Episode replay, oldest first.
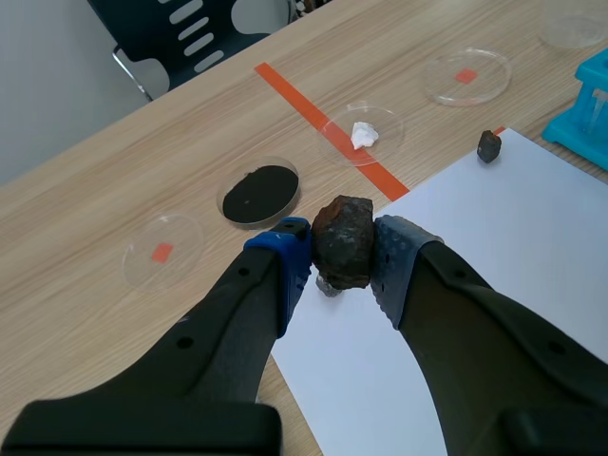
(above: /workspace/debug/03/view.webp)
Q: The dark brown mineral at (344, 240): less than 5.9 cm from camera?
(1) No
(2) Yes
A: 1
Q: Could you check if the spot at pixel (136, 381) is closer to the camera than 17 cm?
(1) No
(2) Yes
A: 2
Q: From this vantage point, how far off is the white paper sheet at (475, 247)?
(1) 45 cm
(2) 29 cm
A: 2
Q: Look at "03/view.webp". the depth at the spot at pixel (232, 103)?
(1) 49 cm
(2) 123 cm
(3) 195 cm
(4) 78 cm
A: 1
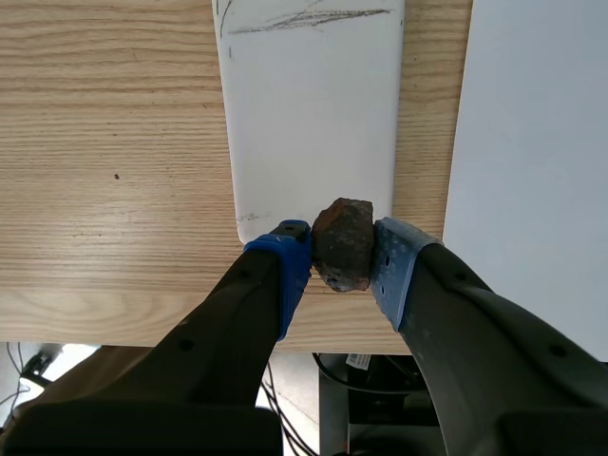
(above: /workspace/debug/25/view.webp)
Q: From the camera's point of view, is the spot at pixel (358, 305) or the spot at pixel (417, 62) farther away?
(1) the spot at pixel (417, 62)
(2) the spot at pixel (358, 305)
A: 2
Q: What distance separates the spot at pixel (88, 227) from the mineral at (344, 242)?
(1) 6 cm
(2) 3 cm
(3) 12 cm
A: 3
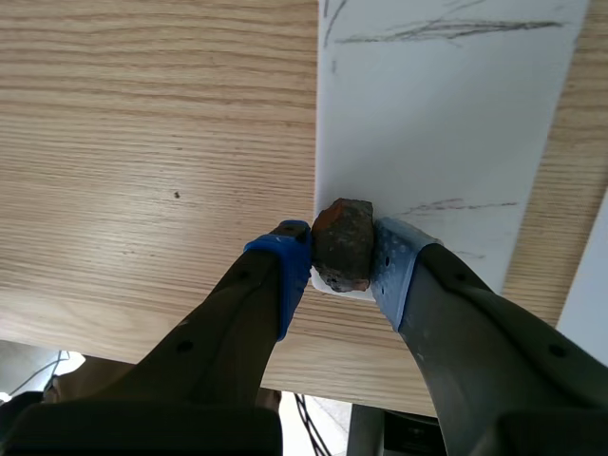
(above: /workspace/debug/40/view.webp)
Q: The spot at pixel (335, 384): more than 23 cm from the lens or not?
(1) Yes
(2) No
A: 2
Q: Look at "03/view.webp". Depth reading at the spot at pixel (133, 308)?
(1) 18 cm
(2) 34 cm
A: 2
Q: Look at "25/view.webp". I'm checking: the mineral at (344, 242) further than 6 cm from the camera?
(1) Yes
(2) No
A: 1
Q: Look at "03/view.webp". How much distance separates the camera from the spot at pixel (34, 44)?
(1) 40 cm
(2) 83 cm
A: 2
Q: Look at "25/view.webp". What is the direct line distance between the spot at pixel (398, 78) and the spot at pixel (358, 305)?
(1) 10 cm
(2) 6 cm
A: 1
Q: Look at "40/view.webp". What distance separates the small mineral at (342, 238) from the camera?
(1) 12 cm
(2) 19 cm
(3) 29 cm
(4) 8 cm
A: 1
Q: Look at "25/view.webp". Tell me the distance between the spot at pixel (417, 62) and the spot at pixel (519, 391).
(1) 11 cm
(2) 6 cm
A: 1
